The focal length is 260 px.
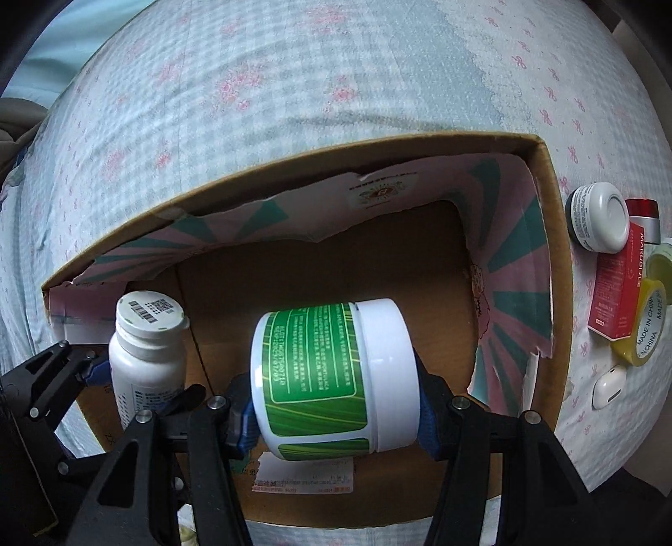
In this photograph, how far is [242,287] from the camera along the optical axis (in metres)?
0.176

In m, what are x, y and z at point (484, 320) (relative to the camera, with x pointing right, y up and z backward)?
(0.091, -0.020, -0.140)

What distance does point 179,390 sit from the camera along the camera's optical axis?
114 millimetres

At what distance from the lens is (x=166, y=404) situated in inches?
4.18

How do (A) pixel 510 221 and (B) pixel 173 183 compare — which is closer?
(A) pixel 510 221

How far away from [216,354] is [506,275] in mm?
206

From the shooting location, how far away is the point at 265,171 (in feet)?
0.230

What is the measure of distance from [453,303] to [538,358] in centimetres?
8.3

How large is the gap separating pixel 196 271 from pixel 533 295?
21.1 cm

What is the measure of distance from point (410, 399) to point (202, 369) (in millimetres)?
183

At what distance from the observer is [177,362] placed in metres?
0.110

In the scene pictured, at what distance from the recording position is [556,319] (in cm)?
7.0

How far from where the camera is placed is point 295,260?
0.168 m

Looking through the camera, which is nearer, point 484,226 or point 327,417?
point 327,417

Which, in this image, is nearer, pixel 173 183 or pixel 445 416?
pixel 445 416

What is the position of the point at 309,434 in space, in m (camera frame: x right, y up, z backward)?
(-0.009, -0.047, -0.073)

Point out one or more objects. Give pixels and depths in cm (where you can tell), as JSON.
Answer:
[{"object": "white earbud case", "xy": [606, 386]}, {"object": "blue checked bedspread", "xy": [294, 75], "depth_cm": 14.7}, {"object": "green label", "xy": [332, 374], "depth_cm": 7.5}, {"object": "small white jar", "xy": [596, 218]}, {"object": "red carton", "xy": [617, 290]}, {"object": "yellow tape roll", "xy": [642, 323]}]

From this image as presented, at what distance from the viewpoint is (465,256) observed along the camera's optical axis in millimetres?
155
